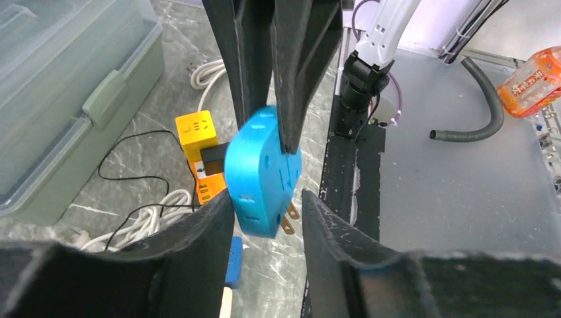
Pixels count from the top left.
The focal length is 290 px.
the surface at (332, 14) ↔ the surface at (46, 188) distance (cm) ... 46.2
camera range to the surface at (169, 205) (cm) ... 44.5
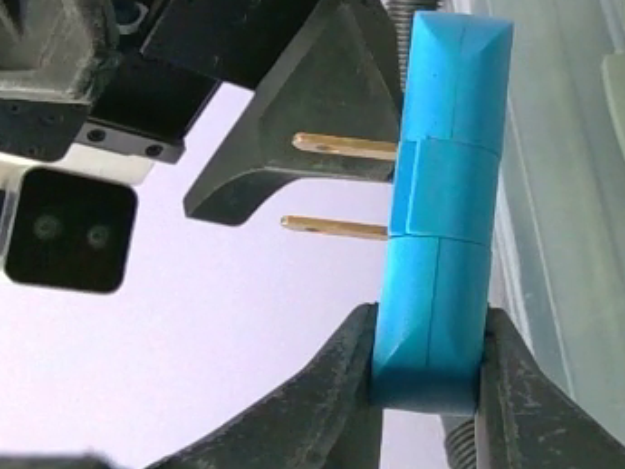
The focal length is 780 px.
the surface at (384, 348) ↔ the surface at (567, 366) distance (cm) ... 34.6
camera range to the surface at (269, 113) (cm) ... 25.3
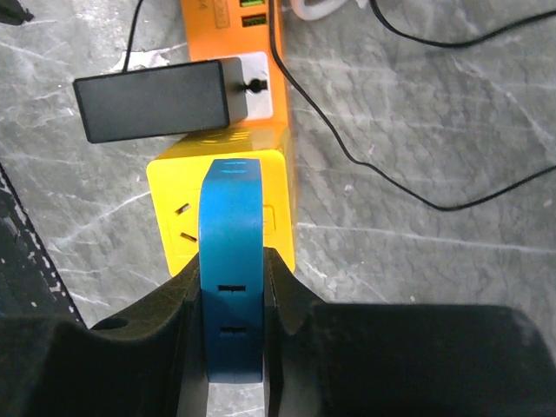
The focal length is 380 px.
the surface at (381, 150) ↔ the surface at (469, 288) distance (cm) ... 12.5
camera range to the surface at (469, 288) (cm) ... 28.0
